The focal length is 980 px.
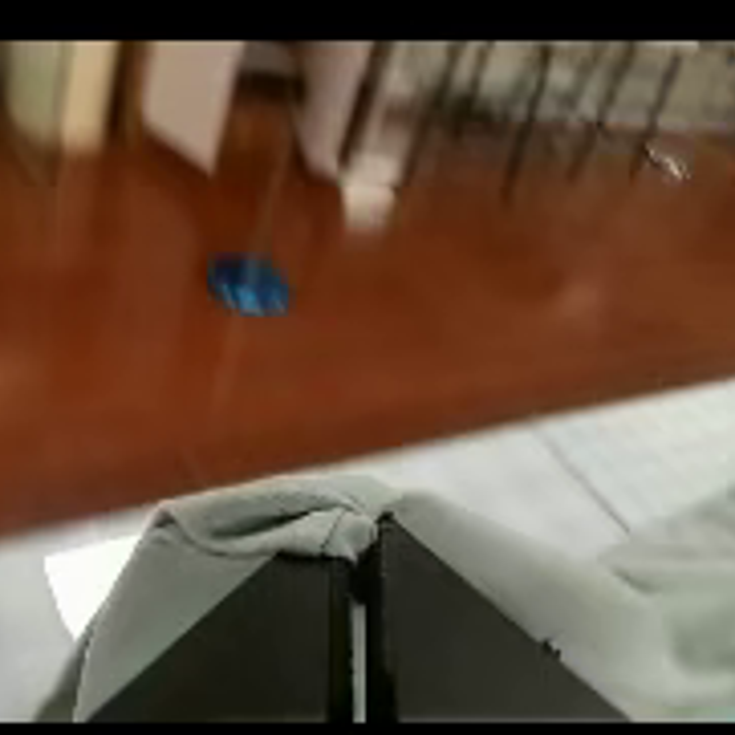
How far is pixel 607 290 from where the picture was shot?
276.5 cm

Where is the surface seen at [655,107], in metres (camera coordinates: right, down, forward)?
(1.082, -0.976, 3.687)

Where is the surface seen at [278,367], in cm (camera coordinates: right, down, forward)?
(-17.8, 0.0, 194.9)

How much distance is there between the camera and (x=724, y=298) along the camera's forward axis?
2.988 meters

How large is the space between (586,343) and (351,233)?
661 mm

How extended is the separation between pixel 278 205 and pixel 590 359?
2.859 ft

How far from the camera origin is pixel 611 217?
10.419ft

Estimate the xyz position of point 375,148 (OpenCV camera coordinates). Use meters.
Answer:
(0.022, -0.605, 2.712)

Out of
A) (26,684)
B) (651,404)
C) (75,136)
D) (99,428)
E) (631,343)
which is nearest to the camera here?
(26,684)

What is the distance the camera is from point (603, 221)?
10.268ft

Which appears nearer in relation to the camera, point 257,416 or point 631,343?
point 257,416

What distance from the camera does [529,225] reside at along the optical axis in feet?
9.538

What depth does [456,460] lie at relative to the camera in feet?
3.596

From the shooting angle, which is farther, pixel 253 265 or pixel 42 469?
pixel 253 265

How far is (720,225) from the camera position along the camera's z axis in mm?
3452

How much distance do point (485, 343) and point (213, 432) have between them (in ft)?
2.710

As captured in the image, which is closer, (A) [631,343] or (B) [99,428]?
(B) [99,428]

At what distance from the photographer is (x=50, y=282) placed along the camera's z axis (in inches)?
74.06

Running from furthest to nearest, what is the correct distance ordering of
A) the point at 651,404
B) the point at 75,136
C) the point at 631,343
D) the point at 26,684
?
1. the point at 631,343
2. the point at 75,136
3. the point at 651,404
4. the point at 26,684

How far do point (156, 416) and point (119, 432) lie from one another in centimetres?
8.6

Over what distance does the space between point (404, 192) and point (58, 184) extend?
0.995m

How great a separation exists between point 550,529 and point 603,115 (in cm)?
277.1

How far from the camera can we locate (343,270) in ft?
7.647
